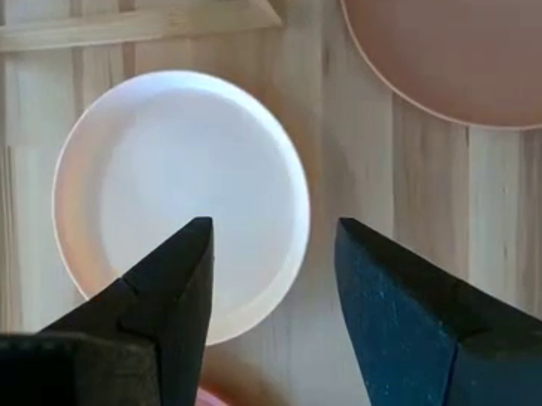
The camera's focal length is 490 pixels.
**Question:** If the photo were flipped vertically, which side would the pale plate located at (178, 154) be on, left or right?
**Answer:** Left.

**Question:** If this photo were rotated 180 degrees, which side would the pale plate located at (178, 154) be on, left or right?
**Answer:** Right.

